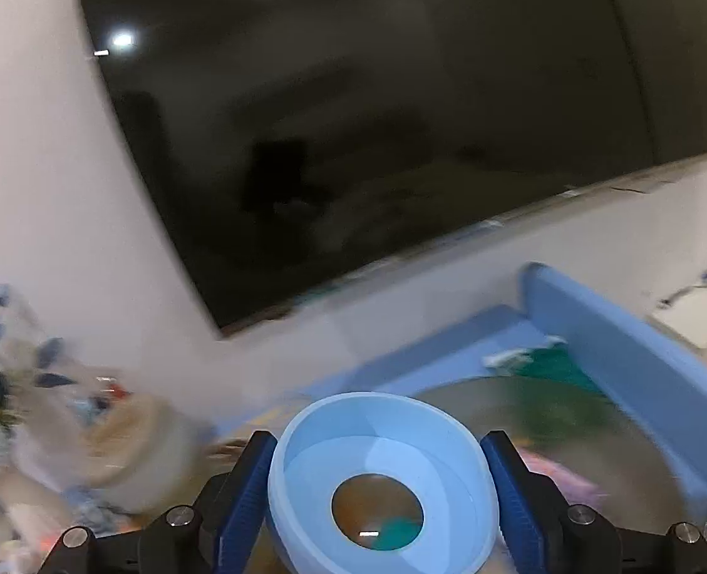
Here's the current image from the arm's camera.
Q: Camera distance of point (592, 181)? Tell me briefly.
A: The picture puts point (592, 181) at a depth of 36.3 cm.
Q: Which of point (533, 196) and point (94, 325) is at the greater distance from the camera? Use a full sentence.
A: Out of point (533, 196) and point (94, 325), the one further from the camera is point (94, 325).
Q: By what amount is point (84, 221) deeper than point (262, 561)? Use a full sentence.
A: The difference in camera distance, point (84, 221) minus point (262, 561), is 13.9 cm.
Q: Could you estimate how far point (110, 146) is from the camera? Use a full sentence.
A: As far as I can tell, point (110, 146) is 34.8 cm from the camera.
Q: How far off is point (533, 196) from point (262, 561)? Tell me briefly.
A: Between point (262, 561) and point (533, 196), the distance is 41.5 cm.
